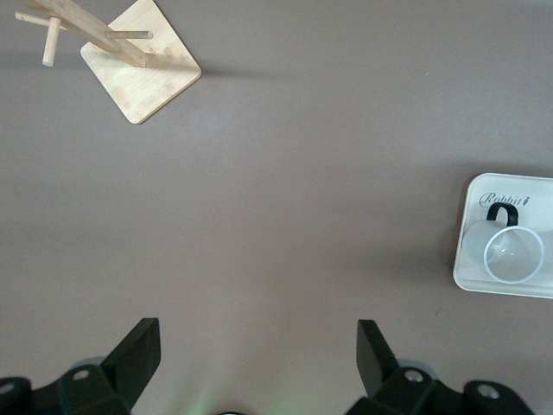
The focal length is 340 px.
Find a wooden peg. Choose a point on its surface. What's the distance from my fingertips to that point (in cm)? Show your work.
Where the fingertips would meet: pixel (258, 337), depth ~ 16.4 cm
Wooden peg: pixel (50, 45), depth ~ 37.8 cm
Ahead = object depth - fingertip depth = 37.8 - 16.4 = 21.4 cm
Right of the fingertips ~ -25.0 cm
Down from the fingertips ~ -25.1 cm
Distance = sqrt(ahead**2 + right**2 + down**2) = sqrt(21.4**2 + (-25.0)**2 + (-25.1)**2) = 41.4 cm
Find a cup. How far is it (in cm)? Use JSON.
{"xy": [510, 251], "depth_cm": 59.7}
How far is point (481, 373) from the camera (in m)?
0.66
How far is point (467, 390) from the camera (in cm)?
9.9
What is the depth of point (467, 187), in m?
0.61
